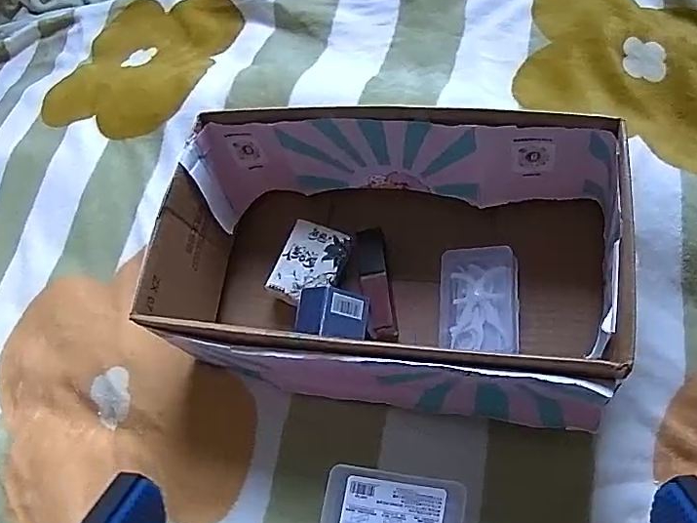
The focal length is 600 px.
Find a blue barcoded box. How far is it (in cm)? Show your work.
Location: (333, 313)
Edge pixels: (296, 307), (366, 316)
Size in the image = √((366 - 296)² + (316 - 307)²) = 71 px
Real size ≈ 4.9 cm
Depth = focal length · real size / size in the image = 600 · 4.9 / 71 = 41.4 cm
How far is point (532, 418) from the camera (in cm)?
37.6
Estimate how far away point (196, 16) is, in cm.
64.1
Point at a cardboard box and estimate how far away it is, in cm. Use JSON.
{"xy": [539, 185], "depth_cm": 42.7}
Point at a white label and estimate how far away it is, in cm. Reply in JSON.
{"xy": [393, 516], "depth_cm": 34.8}
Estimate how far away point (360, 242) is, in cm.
45.2
